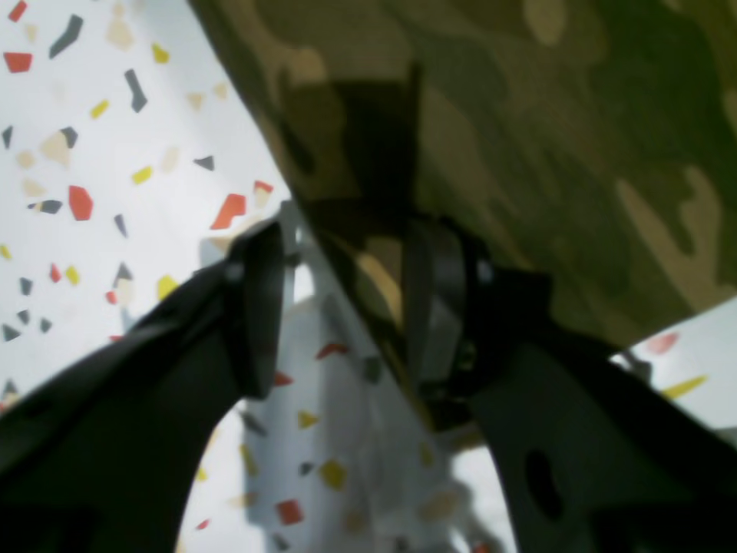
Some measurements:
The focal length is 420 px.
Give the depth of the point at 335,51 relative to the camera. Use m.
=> I'd say 0.129 metres.
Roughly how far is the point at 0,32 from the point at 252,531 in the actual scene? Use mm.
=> My estimate is 219 millimetres.
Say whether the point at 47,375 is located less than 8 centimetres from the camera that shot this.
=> no
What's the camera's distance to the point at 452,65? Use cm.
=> Close to 12.3 centimetres.
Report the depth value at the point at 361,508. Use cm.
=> That's 15.2 centimetres.
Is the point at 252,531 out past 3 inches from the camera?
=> yes
